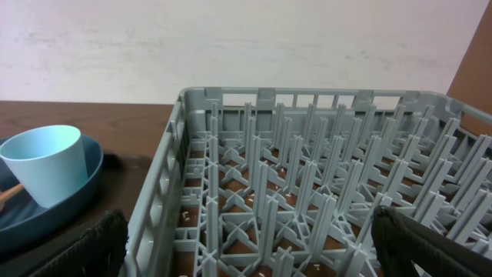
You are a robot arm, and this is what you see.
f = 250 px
Question for the scene: gripper goes 7.5 cm ahead in its facing direction — is the light blue cup located at (x=34, y=166) still beyond it? yep
am i left of the light blue cup located at (x=34, y=166) nope
